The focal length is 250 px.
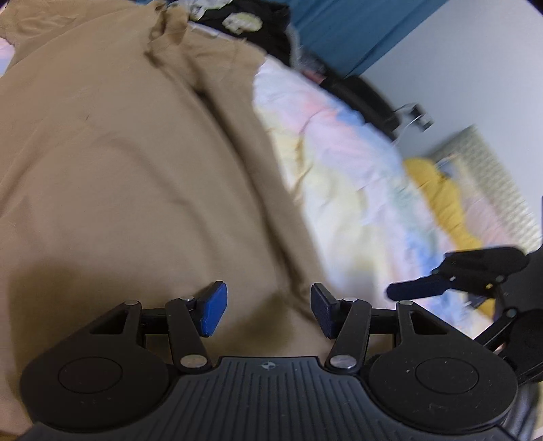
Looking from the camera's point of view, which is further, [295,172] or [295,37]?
[295,37]

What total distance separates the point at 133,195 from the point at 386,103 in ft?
5.689

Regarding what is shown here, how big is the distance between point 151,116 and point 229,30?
100.2 cm

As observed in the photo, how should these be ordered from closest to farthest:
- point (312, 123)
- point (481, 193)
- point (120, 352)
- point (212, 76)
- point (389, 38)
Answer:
1. point (120, 352)
2. point (212, 76)
3. point (312, 123)
4. point (481, 193)
5. point (389, 38)

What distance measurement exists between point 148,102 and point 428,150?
157.6 centimetres

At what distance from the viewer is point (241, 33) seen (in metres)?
0.850

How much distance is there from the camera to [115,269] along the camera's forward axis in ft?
0.370

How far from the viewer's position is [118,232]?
123mm

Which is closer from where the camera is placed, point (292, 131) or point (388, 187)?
point (292, 131)

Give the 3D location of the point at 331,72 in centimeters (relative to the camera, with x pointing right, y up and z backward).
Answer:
(45.4, 111.1, -154.3)

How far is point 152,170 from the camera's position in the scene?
0.157m

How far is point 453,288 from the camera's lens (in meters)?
0.164

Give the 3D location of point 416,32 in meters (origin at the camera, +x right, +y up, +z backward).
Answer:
(1.113, 1.458, -1.224)

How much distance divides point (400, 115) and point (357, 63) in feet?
1.949

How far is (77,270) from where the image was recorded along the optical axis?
3.85 inches

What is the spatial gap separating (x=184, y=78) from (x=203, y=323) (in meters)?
0.263

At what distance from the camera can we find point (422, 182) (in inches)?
35.65

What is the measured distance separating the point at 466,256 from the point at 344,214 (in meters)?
0.175

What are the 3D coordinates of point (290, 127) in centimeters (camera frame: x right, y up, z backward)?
(3.6, 16.0, -38.4)

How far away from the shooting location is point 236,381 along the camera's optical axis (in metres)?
0.054

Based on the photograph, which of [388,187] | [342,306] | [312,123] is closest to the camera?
[342,306]

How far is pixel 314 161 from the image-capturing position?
0.358 m
